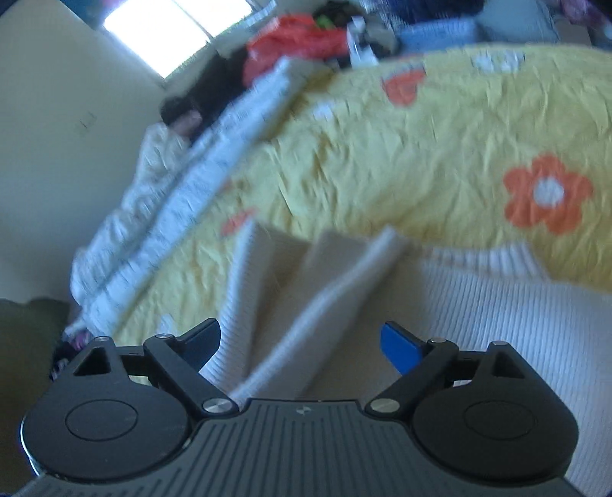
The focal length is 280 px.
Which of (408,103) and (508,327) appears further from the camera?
(408,103)

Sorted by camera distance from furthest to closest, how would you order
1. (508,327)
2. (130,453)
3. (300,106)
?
(300,106), (508,327), (130,453)

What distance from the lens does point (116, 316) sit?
1.876ft

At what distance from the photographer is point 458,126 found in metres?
0.292

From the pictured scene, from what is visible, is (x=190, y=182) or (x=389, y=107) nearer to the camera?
(x=389, y=107)

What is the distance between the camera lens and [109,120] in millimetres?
1492

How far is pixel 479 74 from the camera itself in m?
0.313

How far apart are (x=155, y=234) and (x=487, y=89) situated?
0.701 metres

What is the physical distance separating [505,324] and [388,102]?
1.269 feet

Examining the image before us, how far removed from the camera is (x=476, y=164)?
252 mm

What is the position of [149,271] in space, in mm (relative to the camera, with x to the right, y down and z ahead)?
(-338, 34, 565)

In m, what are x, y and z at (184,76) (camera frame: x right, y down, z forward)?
(-0.884, -1.339, 1.684)

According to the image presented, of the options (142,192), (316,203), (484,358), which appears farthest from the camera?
(142,192)

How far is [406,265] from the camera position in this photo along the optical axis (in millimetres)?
221

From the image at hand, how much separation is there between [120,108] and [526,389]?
2255mm

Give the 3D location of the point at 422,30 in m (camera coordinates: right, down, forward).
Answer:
(0.313, -0.590, 0.519)

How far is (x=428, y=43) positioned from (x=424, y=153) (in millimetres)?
480

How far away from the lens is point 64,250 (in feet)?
4.989

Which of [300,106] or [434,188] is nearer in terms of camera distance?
[434,188]

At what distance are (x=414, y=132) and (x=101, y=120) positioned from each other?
81.34 inches

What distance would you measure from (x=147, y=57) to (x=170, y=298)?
2.055 metres

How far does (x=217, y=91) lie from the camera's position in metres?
0.895

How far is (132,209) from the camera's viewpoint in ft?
1.995
